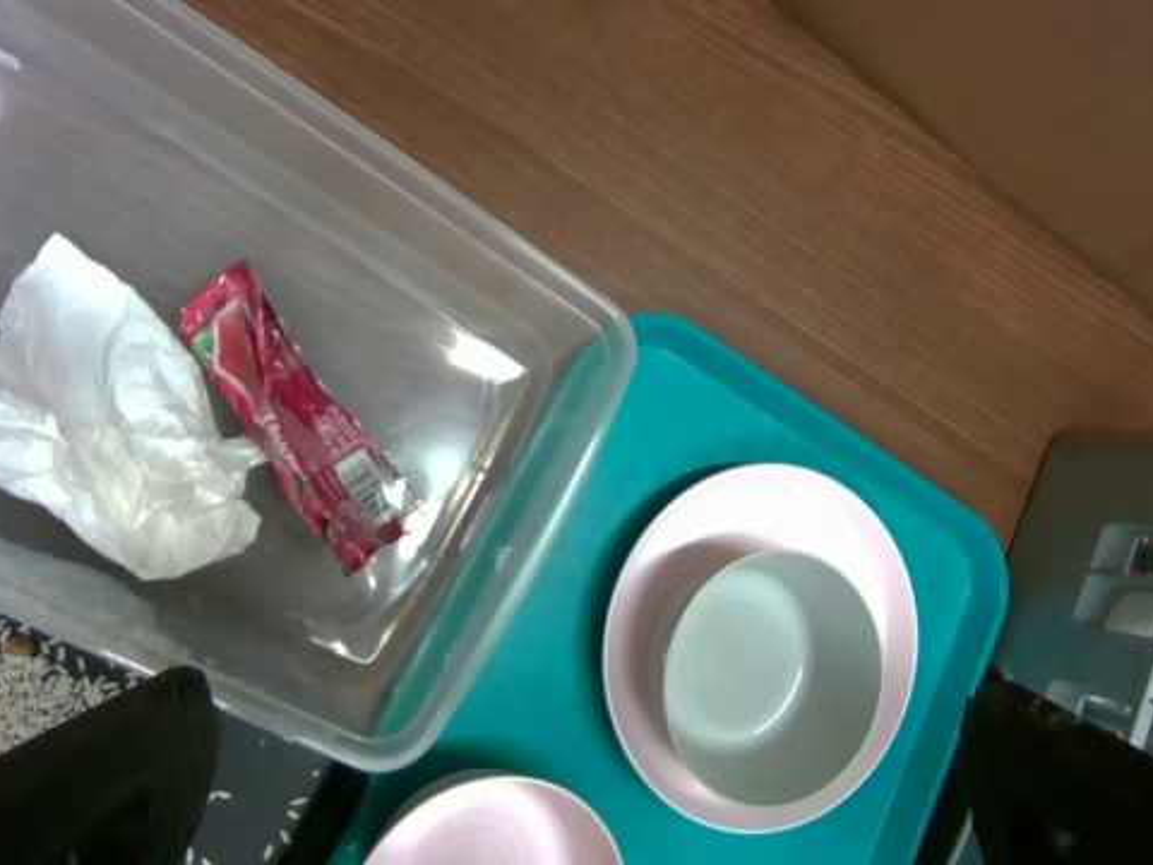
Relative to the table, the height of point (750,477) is 1.9cm.
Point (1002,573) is 1.9cm above the table.
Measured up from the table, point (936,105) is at 1.8cm.
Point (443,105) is 0.0cm above the table.
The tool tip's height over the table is 28.2cm.
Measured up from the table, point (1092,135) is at 7.3cm.
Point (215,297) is 2.3cm above the table.
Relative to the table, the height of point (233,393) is 2.6cm.
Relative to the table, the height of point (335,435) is 3.0cm.
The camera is 37.4cm above the table.
